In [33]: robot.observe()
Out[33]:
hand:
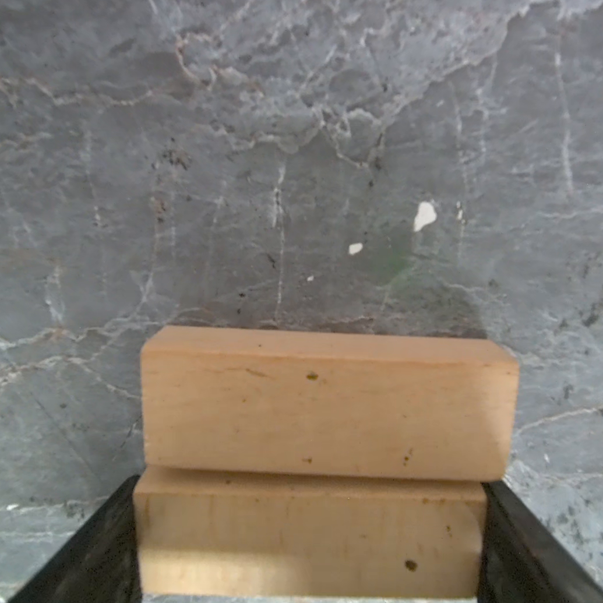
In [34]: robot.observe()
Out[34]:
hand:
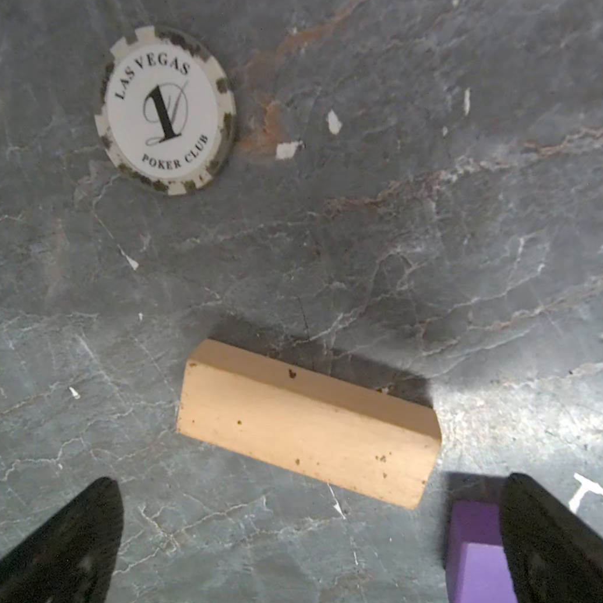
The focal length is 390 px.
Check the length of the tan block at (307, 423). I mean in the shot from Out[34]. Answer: About 75 mm, I think.
